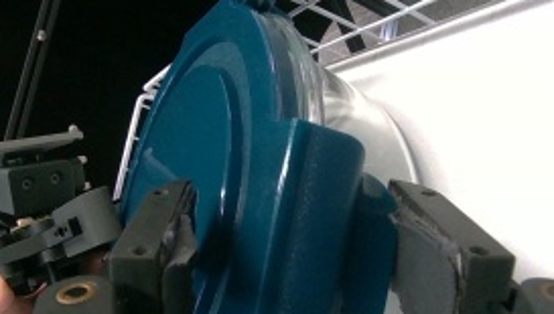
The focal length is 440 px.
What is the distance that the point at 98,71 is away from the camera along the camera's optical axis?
3.579 feet

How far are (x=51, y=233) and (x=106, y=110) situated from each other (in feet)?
3.194

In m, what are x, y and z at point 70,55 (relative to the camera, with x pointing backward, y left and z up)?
(-1.051, 0.498, 0.243)

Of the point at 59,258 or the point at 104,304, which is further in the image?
the point at 59,258

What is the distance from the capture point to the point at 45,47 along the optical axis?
3.281ft

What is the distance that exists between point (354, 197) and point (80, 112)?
43.24 inches

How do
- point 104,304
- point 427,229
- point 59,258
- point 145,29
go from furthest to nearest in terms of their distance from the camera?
point 145,29, point 59,258, point 427,229, point 104,304

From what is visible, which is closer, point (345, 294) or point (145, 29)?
point (345, 294)

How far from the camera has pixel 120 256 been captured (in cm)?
6.8

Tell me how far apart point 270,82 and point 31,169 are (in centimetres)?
20.8

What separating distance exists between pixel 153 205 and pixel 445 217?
0.056 m

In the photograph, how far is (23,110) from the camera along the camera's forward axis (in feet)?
3.190

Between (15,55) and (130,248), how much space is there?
1.098 metres

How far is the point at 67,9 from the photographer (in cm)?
104.6

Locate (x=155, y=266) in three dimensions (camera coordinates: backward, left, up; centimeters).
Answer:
(-6.8, 1.9, -1.7)

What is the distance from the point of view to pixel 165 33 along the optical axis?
1.197 meters

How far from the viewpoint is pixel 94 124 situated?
3.556 feet

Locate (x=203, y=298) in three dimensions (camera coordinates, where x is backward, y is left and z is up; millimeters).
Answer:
(-96, 16, -32)

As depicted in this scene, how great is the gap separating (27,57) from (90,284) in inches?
42.92

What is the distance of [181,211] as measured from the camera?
88 millimetres

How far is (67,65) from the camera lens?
41.20 inches

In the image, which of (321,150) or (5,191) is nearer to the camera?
(321,150)

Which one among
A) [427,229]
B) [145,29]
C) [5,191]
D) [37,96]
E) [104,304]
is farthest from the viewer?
[145,29]
